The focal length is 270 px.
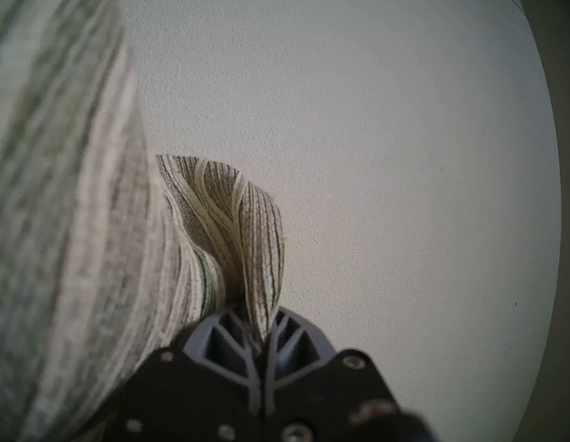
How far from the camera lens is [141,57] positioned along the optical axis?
1.006 ft

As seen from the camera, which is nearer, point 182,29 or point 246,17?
point 182,29

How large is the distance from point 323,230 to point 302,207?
5.6cm

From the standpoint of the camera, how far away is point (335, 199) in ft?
1.50

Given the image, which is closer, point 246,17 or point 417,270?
point 246,17

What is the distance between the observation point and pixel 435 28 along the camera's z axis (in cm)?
59.5

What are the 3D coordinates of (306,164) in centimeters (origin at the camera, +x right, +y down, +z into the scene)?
(3.6, -9.1, 42.8)

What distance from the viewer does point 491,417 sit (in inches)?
36.16

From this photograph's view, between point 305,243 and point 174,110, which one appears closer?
point 174,110

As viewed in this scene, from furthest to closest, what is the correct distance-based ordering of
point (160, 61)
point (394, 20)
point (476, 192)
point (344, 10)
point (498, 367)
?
point (498, 367) → point (476, 192) → point (394, 20) → point (344, 10) → point (160, 61)

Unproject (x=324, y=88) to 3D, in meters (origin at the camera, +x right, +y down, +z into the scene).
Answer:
(0.067, -0.220, 0.440)

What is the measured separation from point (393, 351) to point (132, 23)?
0.73 metres

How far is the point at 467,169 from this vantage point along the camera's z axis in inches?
25.63

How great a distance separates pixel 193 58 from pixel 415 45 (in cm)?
49.8

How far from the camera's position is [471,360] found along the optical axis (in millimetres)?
728

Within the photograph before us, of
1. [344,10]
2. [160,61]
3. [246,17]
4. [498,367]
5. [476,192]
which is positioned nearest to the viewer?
[160,61]

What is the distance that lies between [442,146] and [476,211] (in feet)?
0.72

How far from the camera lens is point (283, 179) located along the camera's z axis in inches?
16.10

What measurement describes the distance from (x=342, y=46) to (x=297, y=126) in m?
0.19

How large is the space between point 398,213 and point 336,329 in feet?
0.83

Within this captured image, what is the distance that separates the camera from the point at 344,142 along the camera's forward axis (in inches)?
18.21

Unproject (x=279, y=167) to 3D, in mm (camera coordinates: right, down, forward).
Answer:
(-7, -82, 406)

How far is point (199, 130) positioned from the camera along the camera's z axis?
34.7 cm
